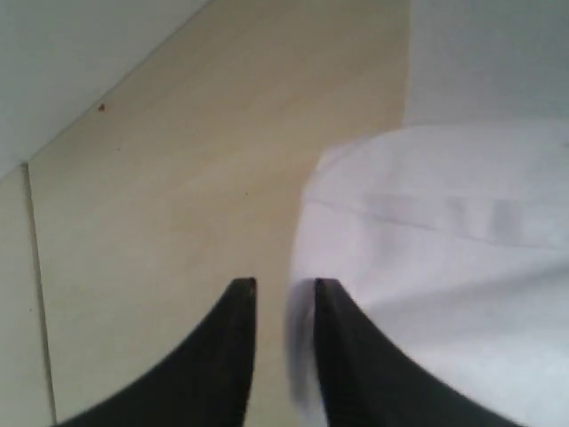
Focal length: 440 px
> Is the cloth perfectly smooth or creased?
Creased, with some folds.
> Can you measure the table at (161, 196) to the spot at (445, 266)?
7.6 inches
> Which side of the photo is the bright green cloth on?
The right, but it's white, not green.
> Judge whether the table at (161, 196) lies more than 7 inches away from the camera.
Yep
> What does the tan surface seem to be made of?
Wood, or something wood-like.
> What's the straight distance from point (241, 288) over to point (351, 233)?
4.7 inches
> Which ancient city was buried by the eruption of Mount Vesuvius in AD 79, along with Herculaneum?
The Roman city of Pompeii was buried in that eruption.
